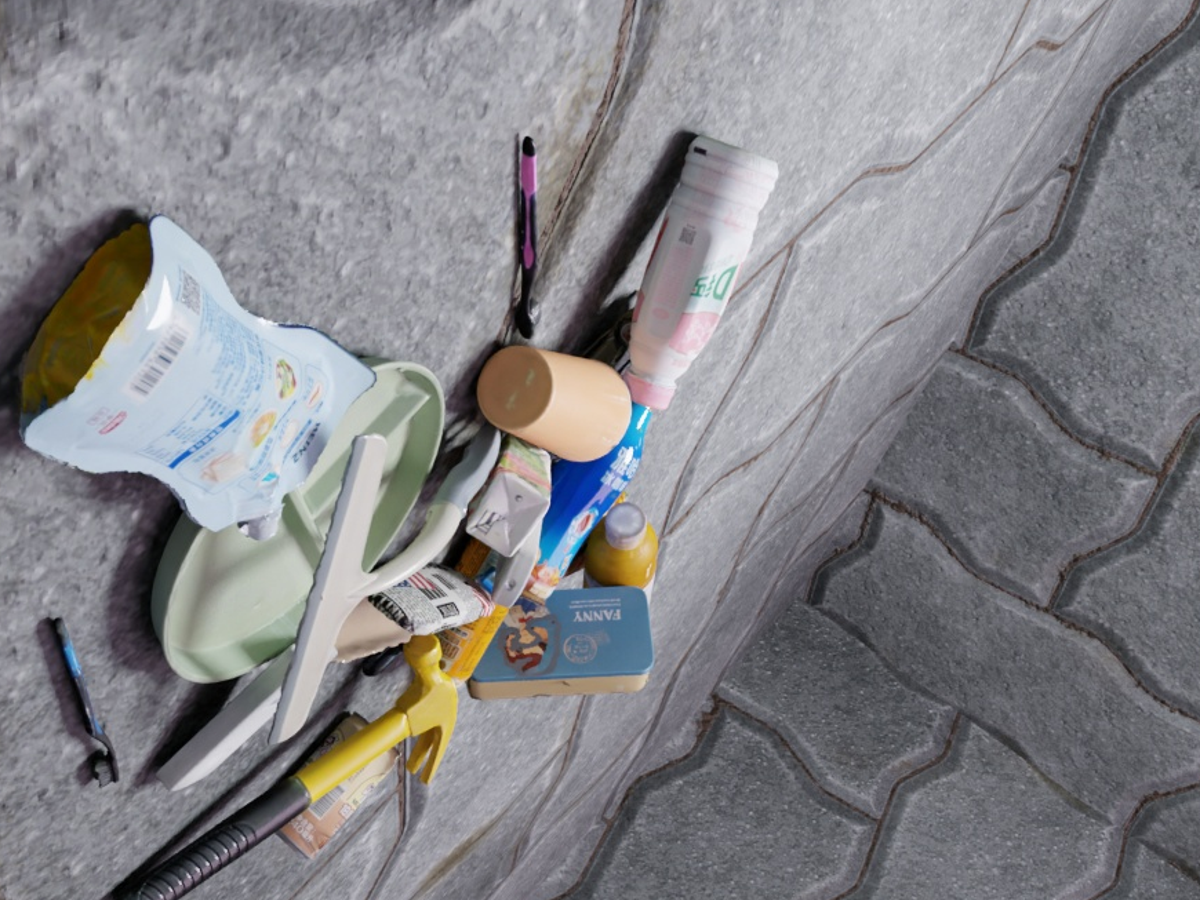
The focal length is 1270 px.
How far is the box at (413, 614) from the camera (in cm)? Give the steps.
Opposite edges: (335, 647), (489, 598)
Actual size ~ 11.7 cm
Size in the image = sqrt((489 - 335)**2 + (647 - 598)**2) = 162 px
Distance = focal length * actual size / size in the image = 1270 * 11.7 / 162 = 91.7 cm
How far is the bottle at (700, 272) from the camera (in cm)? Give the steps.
Opposite edges: (736, 146), (641, 405)
Actual size ~ 20.3 cm
Size in the image = sqrt((736 - 641)**2 + (405 - 146)**2) = 276 px
Distance = focal length * actual size / size in the image = 1270 * 20.3 / 276 = 93.4 cm
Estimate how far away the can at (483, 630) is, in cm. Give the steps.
Opposite edges: (533, 533), (460, 682)
Actual size ~ 14.0 cm
Size in the image = sqrt((533 - 460)**2 + (682 - 533)**2) = 166 px
Distance = focal length * actual size / size in the image = 1270 * 14.0 / 166 = 107.1 cm
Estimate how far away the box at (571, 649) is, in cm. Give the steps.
Opposite edges: (472, 672), (653, 662)
Actual size ~ 16.4 cm
Size in the image = sqrt((653 - 472)**2 + (672 - 662)**2) = 181 px
Distance = focal length * actual size / size in the image = 1270 * 16.4 / 181 = 115.1 cm
